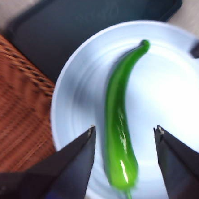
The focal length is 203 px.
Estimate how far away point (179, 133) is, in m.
0.233
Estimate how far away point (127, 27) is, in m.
0.218
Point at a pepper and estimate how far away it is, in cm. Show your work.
Location: (120, 127)
Edges: (116, 188), (129, 51)
Size in the image = √((129 - 116)² + (188 - 51)²) = 138 px
Physical size ≈ 14.5 cm
Distance from the camera = focal length × physical size / size in the image = 203 × 14.5 / 138 = 21.3 cm
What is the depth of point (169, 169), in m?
0.103
